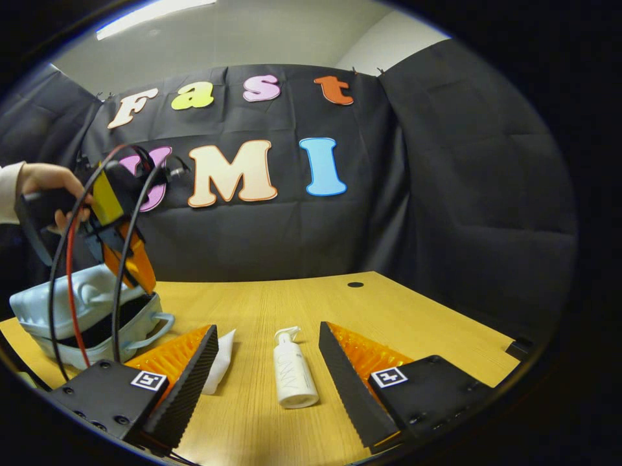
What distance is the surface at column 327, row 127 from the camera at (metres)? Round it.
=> Roughly 0.91 m from the viewpoint.
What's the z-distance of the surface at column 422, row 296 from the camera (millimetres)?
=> Somewhere near 522 mm.
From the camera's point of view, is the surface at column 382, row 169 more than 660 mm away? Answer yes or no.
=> yes
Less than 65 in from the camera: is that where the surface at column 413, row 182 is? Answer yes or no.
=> yes
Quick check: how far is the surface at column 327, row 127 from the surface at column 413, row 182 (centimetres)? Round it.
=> Best guess: 53 cm.
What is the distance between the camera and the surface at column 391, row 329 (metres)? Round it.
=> Somewhere near 0.36 m.
